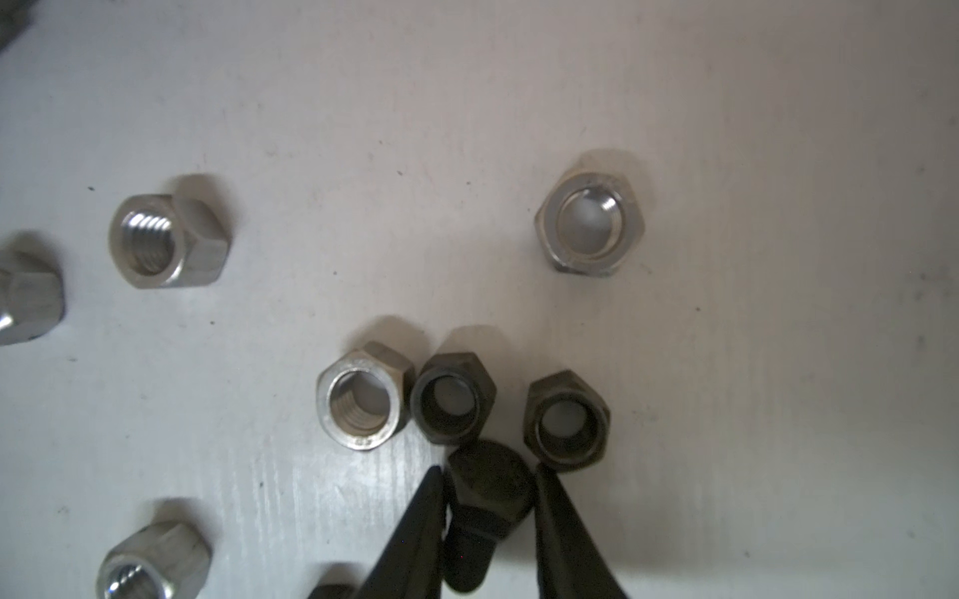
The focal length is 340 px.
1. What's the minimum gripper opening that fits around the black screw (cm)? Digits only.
1.8
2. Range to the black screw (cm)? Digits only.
7.8
